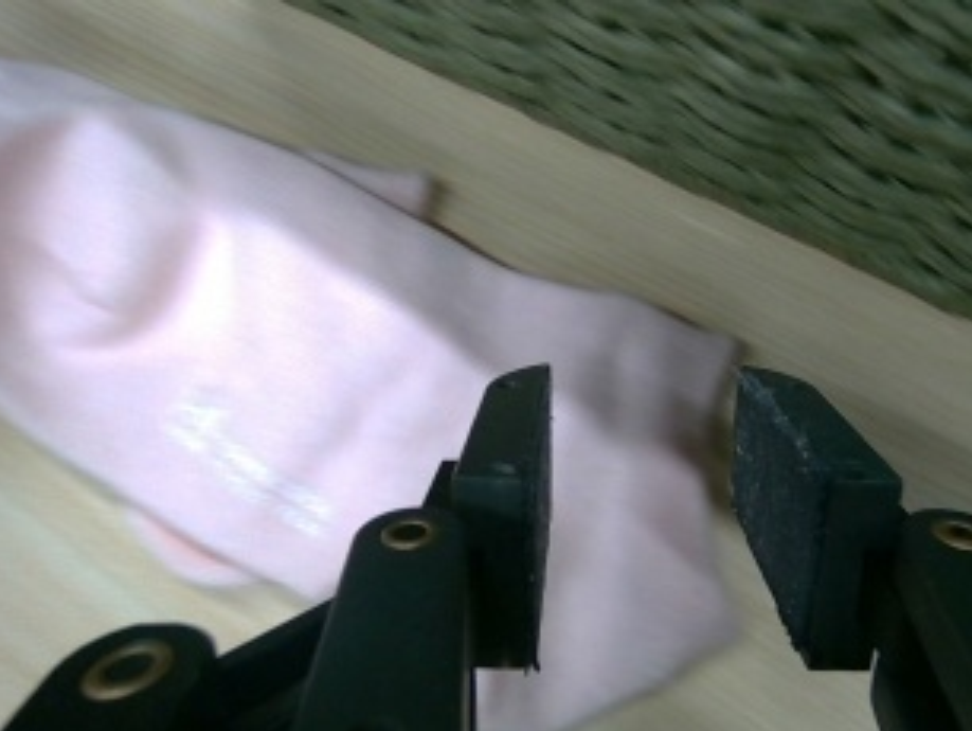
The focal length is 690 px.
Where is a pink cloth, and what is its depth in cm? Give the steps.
Location: (236, 335)
Endpoints: (203, 578), (408, 180)
Span in the image = √((408 - 203)² + (578 - 180)²) = 448 px
Actual span ≈ 9.9 cm
Distance = focal length × actual span / span in the image = 690 × 9.9 / 448 = 15.2 cm
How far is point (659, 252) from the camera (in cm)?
15.4
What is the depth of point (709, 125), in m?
0.126
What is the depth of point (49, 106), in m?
0.153
